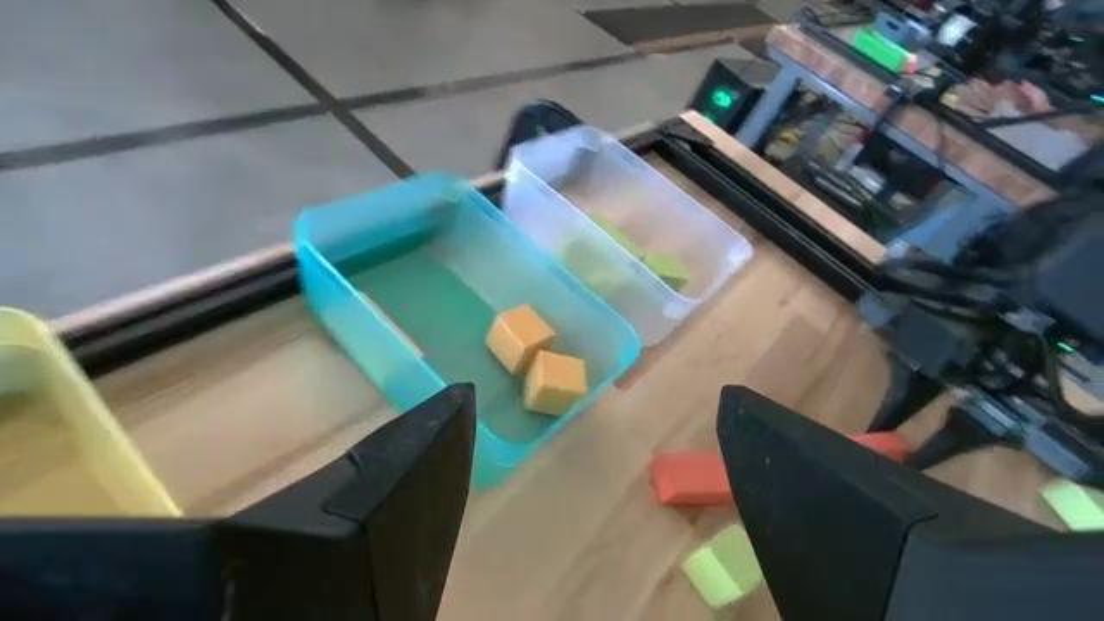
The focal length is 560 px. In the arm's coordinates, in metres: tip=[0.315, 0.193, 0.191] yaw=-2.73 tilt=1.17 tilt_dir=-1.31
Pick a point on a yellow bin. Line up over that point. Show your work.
Yellow bin: pixel (75, 471)
Going straight down, the gripper lands: below the picture
Gap right in the picture: about -0.169 m
Gap up in the picture: about 0.064 m
Picture right, in the arm's axes = (cos(yaw), sin(yaw)) = (cos(-2.73), sin(-2.73)) = (-0.916, -0.400)
Picture up, in the arm's axes = (-sin(yaw), cos(yaw)) = (0.400, -0.916)
Move = gap right * picture right + gap up * picture up = -0.169 * (-0.916, -0.400) + 0.064 * (0.400, -0.916) = (0.180, 0.009) m
New position = tip + move = (0.315, 0.193) + (0.180, 0.009) = (0.495, 0.202) m
Length of the move = sqrt(0.180^2 + 0.009^2) = 0.180 m
Lined up already (within 0.02 m)? 0.180 >= 0.02, so no
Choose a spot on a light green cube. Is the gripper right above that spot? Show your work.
Light green cube: pixel (721, 570)
Going straight down, the gripper lands: below the picture
Gap right in the picture: about 0.149 m
Gap up in the picture: about 0.054 m
Picture right, in the arm's axes = (cos(yaw), sin(yaw)) = (cos(-2.73), sin(-2.73)) = (-0.916, -0.400)
Picture up, in the arm's axes = (-sin(yaw), cos(yaw)) = (0.400, -0.916)
Move = gap right * picture right + gap up * picture up = 0.149 * (-0.916, -0.400) + 0.054 * (0.400, -0.916) = (-0.115, -0.109) m
New position = tip + move = (0.315, 0.193) + (-0.115, -0.109) = (0.200, 0.084) m
Length of the move = sqrt((-0.115)^2 + (-0.109)^2) = 0.158 m
Lined up (within 0.02 m)? 0.158 >= 0.02, so no
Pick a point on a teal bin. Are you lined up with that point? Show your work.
Teal bin: pixel (411, 244)
Going straight down, the gripper lands: below the picture
Gap right in the picture: about -0.056 m
Gap up in the picture: about 0.264 m
Picture right, in the arm's axes = (cos(yaw), sin(yaw)) = (cos(-2.73), sin(-2.73)) = (-0.916, -0.400)
Picture up, in the arm's axes = (-sin(yaw), cos(yaw)) = (0.400, -0.916)
Move = gap right * picture right + gap up * picture up = -0.056 * (-0.916, -0.400) + 0.264 * (0.400, -0.916) = (0.157, -0.219) m
New position = tip + move = (0.315, 0.193) + (0.157, -0.219) = (0.472, -0.026) m
Length of the move = sqrt(0.157^2 + (-0.219)^2) = 0.269 m
Lined up (within 0.02 m)? 0.269 >= 0.02, so no
